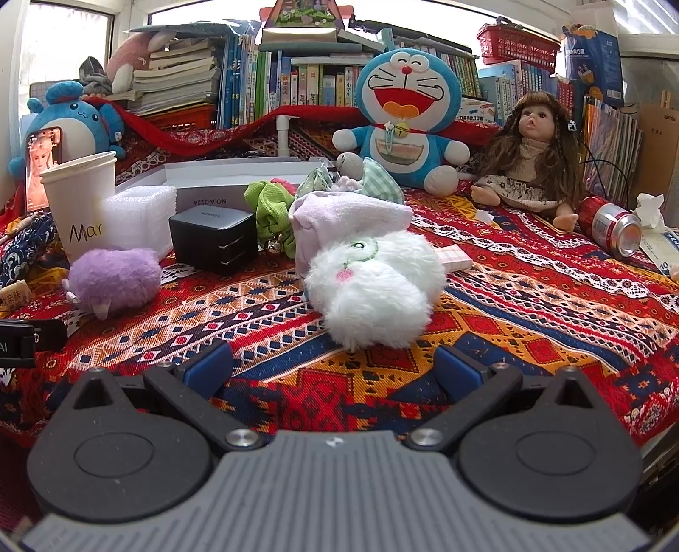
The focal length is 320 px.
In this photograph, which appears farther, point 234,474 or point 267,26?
point 267,26

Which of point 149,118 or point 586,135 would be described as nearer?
point 149,118

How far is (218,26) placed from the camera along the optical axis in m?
0.441

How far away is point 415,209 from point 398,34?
1.639ft

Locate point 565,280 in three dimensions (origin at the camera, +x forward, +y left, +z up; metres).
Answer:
(0.240, -0.215, -0.010)

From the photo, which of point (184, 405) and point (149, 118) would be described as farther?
point (149, 118)

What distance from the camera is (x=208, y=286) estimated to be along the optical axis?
0.210 meters

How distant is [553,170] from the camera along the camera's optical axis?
1.297 ft

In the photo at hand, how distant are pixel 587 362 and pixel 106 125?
796 millimetres

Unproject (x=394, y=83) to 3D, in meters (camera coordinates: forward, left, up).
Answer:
(0.420, -0.089, 0.287)

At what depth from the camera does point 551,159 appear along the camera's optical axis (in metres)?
0.397

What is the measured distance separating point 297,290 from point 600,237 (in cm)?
41.0

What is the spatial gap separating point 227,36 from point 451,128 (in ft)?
1.621

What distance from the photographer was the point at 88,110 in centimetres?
42.9

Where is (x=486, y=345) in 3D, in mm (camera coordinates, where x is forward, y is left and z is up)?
(165, -87, -43)

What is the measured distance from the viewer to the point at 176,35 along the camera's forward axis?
1.547 ft

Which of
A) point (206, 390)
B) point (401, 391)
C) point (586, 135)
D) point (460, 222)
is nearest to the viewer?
point (206, 390)

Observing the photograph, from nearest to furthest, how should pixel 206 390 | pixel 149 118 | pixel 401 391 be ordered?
pixel 206 390 → pixel 401 391 → pixel 149 118

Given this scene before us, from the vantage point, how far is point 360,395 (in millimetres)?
134

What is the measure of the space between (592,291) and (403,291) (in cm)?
21.9

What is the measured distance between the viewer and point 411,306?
6.09 inches

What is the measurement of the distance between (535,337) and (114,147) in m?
0.753

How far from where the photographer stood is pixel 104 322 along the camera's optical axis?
16.3 cm
